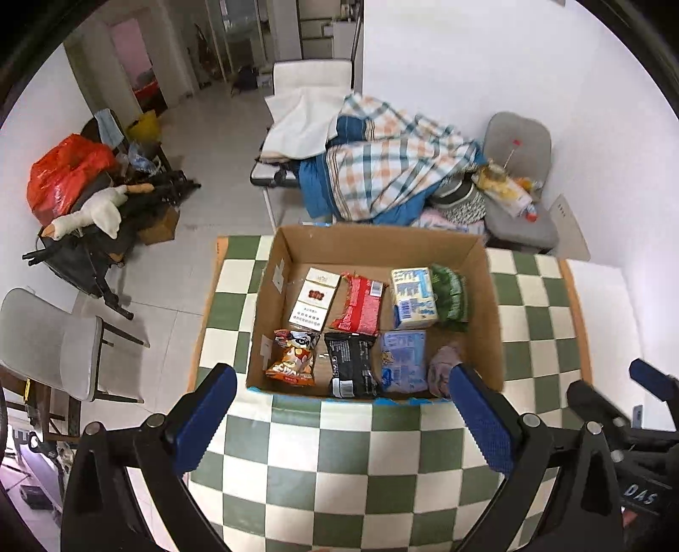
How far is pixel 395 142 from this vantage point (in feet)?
2.891

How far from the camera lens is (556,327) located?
1.363ft

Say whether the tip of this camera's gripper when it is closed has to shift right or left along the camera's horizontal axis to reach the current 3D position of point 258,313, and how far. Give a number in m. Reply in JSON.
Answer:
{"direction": "left", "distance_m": 0.113}

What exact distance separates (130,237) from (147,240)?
0.133m

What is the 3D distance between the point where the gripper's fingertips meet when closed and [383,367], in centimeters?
28.5

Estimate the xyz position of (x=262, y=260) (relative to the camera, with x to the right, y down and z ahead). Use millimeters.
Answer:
(-159, -58, 500)

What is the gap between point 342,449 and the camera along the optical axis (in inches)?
13.69

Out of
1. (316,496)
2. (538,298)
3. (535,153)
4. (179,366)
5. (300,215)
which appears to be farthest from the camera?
(300,215)

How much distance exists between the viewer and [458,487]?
304 millimetres

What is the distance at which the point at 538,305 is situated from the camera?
1.441 ft

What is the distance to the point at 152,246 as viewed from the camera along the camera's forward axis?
144.5 cm

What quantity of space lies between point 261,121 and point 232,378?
2.715 meters

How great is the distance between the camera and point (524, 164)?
0.901 metres

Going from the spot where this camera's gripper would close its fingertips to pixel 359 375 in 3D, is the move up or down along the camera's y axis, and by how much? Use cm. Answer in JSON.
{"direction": "down", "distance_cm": 9.6}

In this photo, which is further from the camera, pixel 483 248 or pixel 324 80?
pixel 324 80

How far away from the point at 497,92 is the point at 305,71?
86.3cm

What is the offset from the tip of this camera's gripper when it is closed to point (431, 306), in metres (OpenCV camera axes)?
(0.141, -0.008, 0.260)

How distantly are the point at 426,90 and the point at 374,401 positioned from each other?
3.714 ft

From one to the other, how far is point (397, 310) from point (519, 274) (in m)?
0.318

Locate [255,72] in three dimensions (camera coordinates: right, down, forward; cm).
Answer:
(-115.5, -289.7, 244.8)

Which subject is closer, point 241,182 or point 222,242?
point 222,242

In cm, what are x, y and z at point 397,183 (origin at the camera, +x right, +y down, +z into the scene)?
(20.3, -38.7, 88.7)

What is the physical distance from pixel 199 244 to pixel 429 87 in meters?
1.500

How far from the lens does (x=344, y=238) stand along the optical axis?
417mm

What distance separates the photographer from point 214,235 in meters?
1.445

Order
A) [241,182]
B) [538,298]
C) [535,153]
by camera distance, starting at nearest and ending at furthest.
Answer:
[538,298], [535,153], [241,182]
